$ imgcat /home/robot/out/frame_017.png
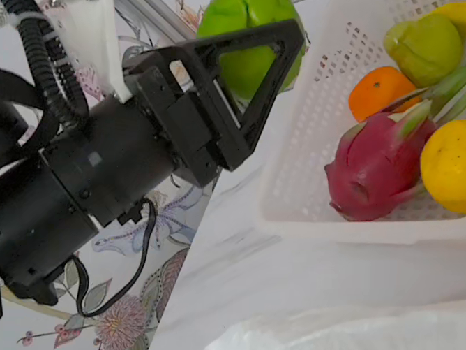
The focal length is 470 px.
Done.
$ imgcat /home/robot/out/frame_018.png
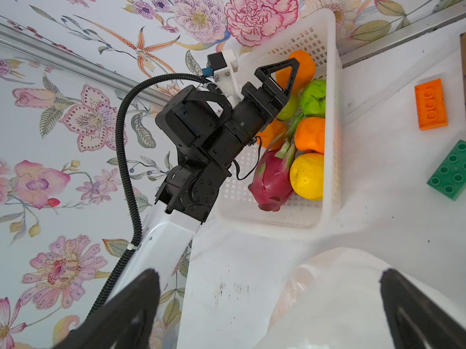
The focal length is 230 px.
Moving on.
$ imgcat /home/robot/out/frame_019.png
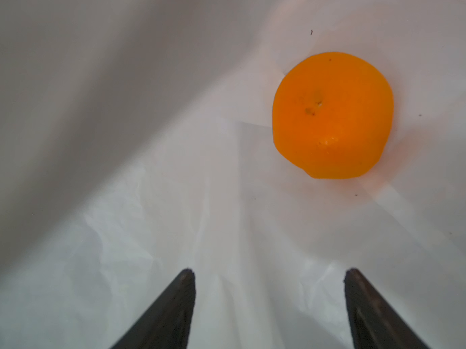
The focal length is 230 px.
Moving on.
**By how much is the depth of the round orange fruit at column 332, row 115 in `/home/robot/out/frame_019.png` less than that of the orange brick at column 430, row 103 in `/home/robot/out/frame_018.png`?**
19.6 centimeters

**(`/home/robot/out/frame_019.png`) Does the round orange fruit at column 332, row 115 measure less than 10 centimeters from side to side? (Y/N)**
Y

